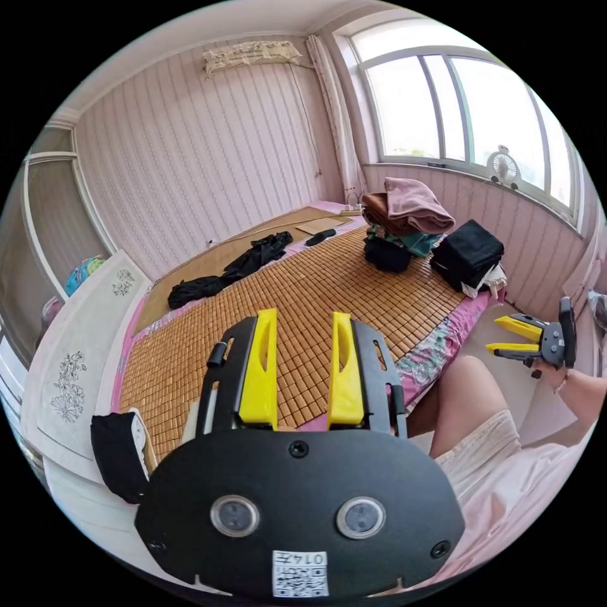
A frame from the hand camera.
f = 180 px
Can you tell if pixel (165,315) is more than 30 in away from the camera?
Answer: yep
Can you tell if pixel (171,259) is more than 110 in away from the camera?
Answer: nope
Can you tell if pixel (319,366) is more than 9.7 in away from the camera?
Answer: yep
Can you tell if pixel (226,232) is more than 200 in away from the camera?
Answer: nope
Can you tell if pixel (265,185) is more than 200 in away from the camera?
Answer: nope
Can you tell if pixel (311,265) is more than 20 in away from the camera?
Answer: yep
